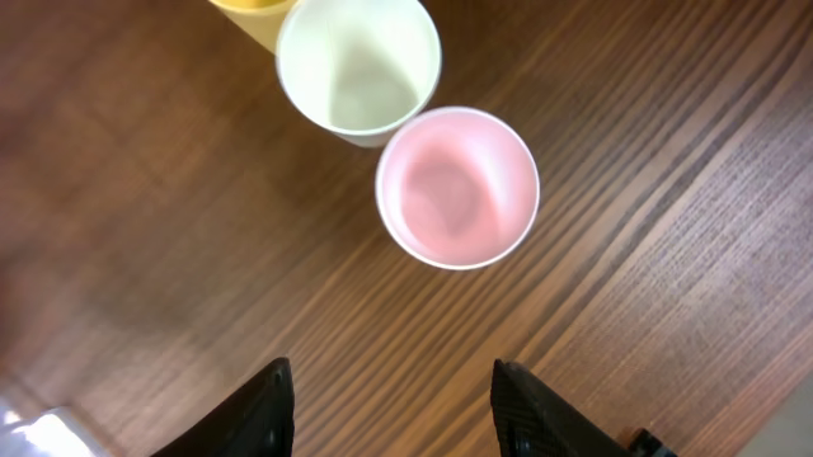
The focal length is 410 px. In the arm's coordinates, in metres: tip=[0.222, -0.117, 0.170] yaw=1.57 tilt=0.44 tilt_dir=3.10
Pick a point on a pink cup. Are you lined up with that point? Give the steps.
Pink cup: at (455, 175)
Going straight down, the gripper lands at: (398, 282)
Gap right in the picture ≈ 0.037 m
Gap up in the picture ≈ 0.071 m
Picture right, in the arm's axes = (cos(yaw), sin(yaw)) = (cos(1.57), sin(1.57)) = (0.001, 1.000)
Picture up, in the arm's axes = (-sin(yaw), cos(yaw)) = (-1.000, 0.001)
Move = gap right × picture right + gap up × picture up = 0.037 × (0.001, 1.000) + 0.071 × (-1.000, 0.001) = (-0.071, 0.037) m
New position = tip + move = (0.222, -0.117) + (-0.071, 0.037) = (0.151, -0.080) m
Length of the move = √((-0.071)² + 0.037²) = 0.080 m
Lined up (within 0.02 m)? 0.080 ≥ 0.02, so no
